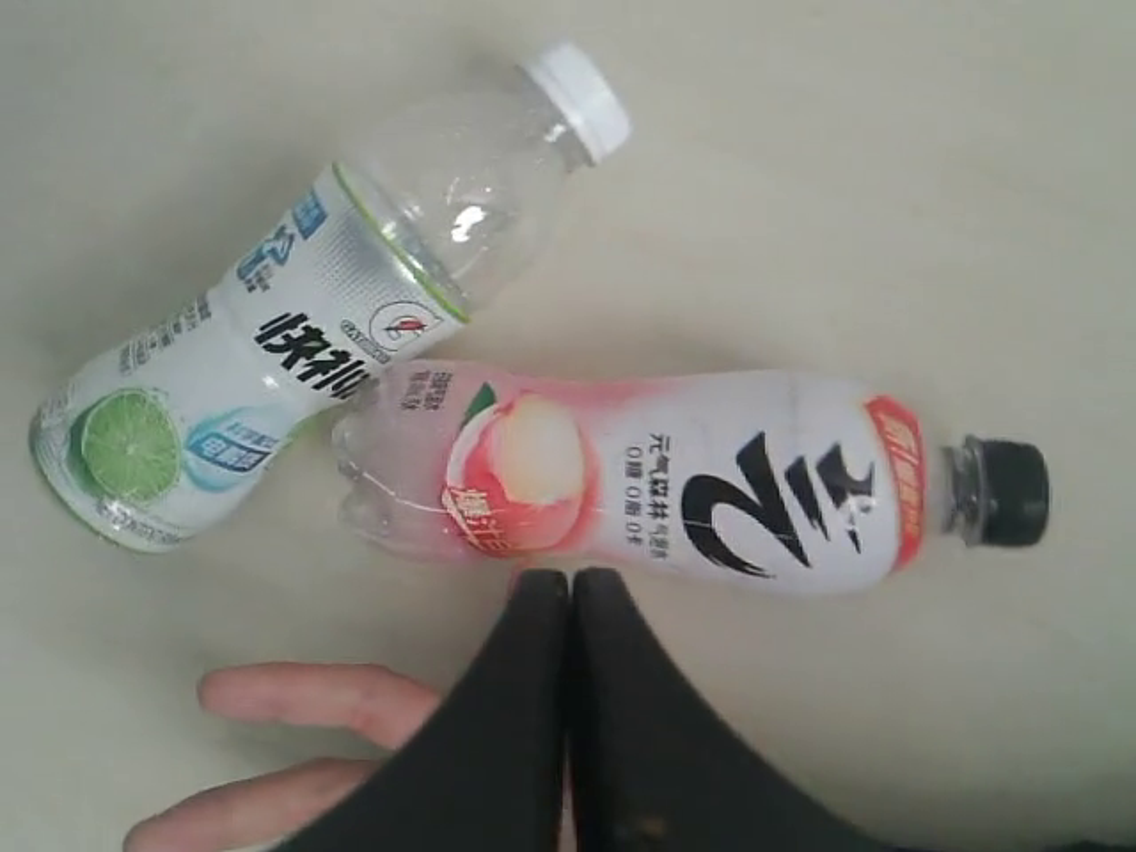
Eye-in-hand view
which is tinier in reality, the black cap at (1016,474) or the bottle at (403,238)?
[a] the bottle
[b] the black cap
[b]
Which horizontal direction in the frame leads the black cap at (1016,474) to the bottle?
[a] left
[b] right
[a]
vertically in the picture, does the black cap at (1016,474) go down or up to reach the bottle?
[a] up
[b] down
[a]
